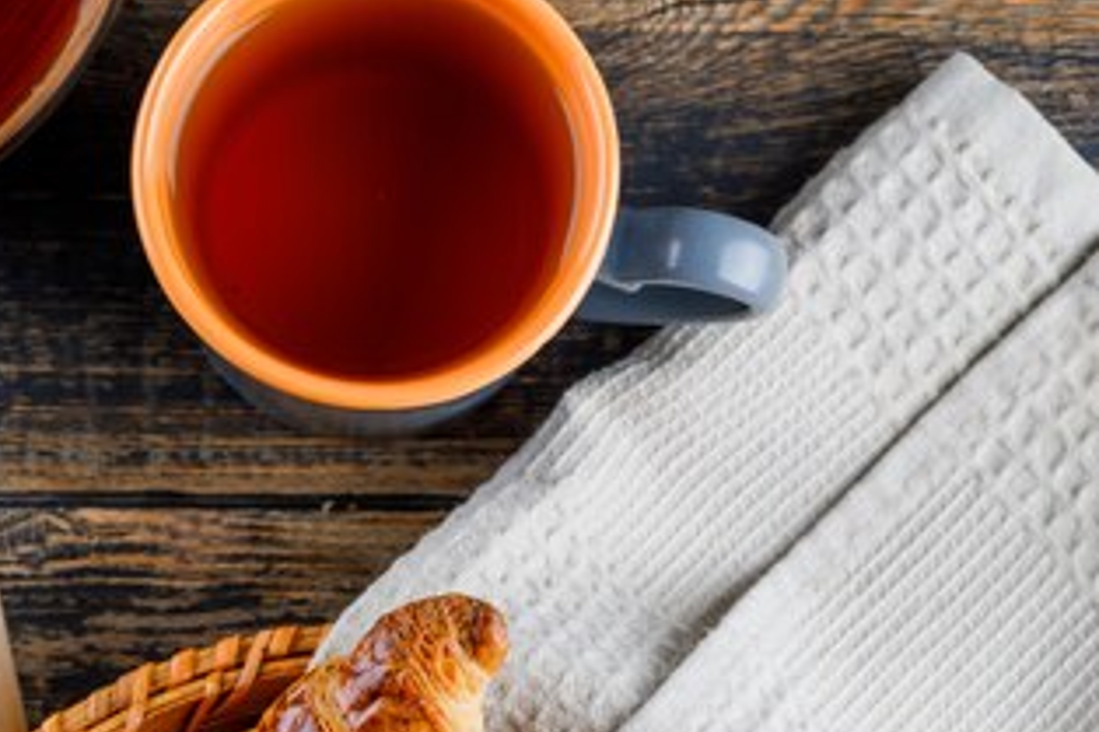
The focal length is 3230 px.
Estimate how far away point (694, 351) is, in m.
0.65
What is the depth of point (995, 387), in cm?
65.1
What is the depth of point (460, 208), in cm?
61.5
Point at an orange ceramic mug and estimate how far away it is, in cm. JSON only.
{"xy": [400, 190], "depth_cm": 61.7}
